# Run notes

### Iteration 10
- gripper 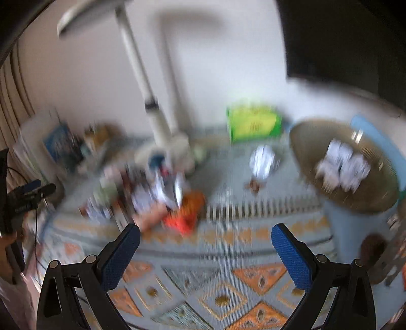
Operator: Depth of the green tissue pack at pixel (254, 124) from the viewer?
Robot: That's 0.345 m.

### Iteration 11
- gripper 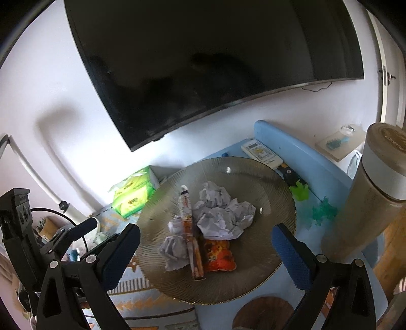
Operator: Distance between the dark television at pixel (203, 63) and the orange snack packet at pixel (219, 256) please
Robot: approx 0.331 m
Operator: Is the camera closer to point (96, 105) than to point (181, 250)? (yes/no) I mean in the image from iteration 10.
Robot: no
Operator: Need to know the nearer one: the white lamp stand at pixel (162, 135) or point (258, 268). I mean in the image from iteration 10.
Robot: point (258, 268)
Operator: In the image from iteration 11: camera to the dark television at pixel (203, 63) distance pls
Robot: I'd estimate 0.227 m.
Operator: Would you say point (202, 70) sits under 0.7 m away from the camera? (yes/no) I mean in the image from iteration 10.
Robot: yes
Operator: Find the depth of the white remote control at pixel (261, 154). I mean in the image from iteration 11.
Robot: The depth is 0.374 m.
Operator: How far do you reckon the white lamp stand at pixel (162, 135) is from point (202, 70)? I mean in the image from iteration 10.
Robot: I'd say 0.207 m.
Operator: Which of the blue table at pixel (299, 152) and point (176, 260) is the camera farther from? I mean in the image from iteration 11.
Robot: The blue table at pixel (299, 152) is deeper.
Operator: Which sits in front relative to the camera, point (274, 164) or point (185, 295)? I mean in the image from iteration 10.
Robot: It's point (185, 295).
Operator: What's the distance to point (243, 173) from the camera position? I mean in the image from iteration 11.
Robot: About 0.319 m from the camera.
